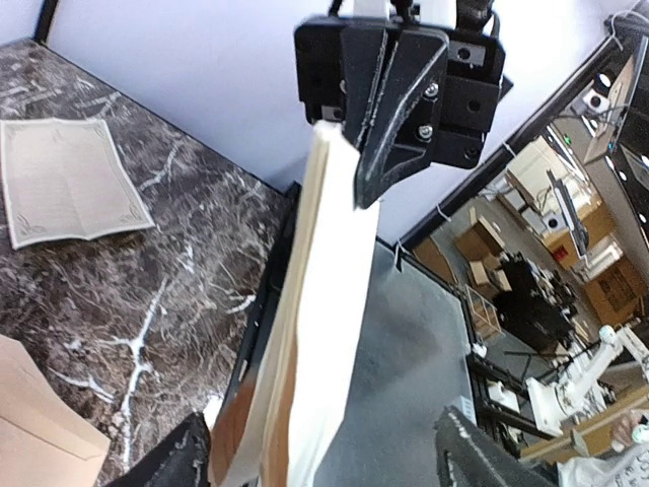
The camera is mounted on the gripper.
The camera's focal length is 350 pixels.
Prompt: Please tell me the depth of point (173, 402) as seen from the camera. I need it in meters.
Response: 0.311

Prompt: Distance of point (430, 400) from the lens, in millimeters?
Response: 549

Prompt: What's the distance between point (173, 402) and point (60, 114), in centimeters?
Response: 48.1

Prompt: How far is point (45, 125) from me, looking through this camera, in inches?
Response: 15.8

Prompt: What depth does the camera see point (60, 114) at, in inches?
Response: 17.2

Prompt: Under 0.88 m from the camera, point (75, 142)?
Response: Yes

